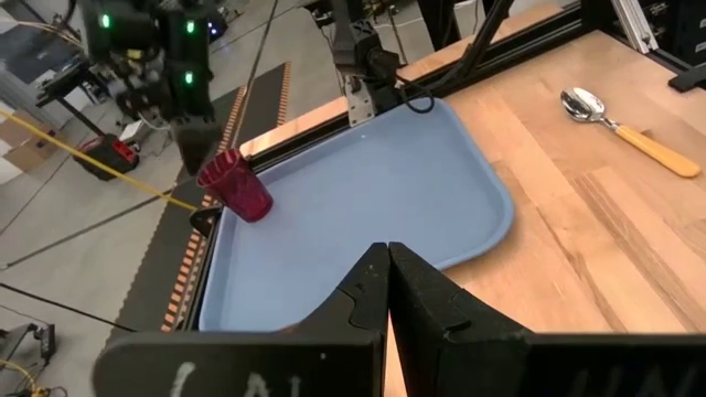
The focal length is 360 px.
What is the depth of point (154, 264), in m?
2.343
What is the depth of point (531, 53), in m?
0.607
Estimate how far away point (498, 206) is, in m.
0.430
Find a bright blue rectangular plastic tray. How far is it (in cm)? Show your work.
Pixel: (395, 182)
Edges: (211, 265), (487, 163)
Size in the image = √((487 − 211)² + (265 − 163)²) = 294 px
Real size ≈ 45.3 cm
Distance = focal length × real size ÷ size in the image = 360 × 45.3 ÷ 294 = 55.5 cm
